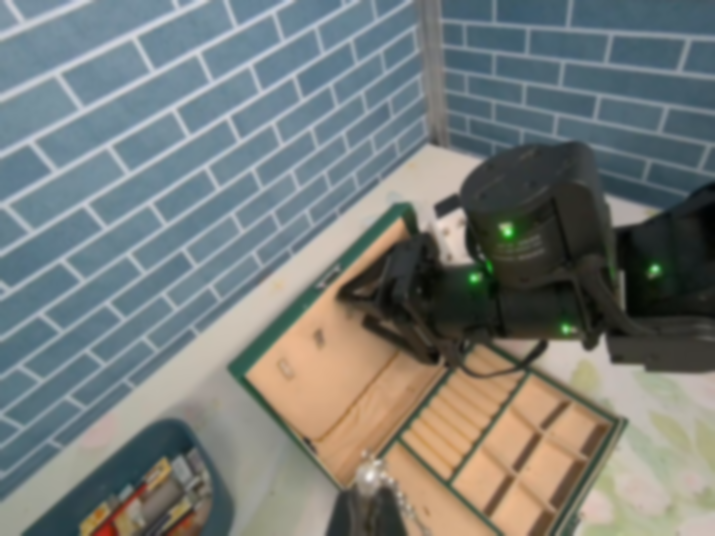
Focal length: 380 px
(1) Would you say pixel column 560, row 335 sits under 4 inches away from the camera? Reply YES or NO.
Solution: NO
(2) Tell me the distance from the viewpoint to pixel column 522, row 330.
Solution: ~9.5 inches
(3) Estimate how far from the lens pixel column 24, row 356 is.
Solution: ~19.4 inches
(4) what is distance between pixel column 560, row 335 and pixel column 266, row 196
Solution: ~20.9 inches
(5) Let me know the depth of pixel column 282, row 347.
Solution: ~13.2 inches
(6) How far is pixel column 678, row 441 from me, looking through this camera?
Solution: ~15.0 inches
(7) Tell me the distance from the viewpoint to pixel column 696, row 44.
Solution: ~18.7 inches
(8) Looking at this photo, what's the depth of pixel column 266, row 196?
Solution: ~25.9 inches
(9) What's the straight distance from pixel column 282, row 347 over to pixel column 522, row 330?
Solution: ~7.8 inches
